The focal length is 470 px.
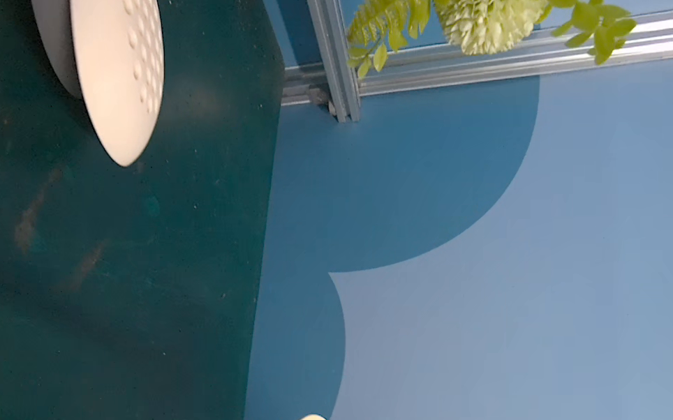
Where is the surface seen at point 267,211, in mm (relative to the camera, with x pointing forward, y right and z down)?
(587, -89, 5)

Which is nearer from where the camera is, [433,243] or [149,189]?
[149,189]

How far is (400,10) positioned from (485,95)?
1.101 feet

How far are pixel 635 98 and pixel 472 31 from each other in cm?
36.8

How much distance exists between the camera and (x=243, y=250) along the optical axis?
1.662ft

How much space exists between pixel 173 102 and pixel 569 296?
1.410 ft

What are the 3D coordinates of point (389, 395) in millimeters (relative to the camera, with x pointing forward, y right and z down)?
(502, 57, 193)

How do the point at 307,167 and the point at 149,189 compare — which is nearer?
the point at 149,189

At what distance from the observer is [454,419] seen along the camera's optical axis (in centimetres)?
48.5

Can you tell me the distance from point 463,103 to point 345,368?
0.335 meters

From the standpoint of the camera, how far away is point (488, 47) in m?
0.336

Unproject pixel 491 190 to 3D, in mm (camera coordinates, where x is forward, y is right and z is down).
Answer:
(580, 172, -14)

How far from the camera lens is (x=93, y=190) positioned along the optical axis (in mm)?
277

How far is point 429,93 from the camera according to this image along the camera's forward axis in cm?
64.7

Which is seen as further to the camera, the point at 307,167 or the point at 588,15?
the point at 307,167

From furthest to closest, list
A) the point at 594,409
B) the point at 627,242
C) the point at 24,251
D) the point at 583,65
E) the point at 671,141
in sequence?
the point at 583,65, the point at 671,141, the point at 627,242, the point at 594,409, the point at 24,251

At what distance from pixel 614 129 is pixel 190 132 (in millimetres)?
464

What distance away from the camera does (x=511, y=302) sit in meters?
0.525

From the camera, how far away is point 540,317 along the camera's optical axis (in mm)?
515

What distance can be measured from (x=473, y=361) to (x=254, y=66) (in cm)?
38.2

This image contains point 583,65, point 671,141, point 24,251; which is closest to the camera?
point 24,251

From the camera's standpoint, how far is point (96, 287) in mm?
272

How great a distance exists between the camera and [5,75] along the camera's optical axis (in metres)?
0.223
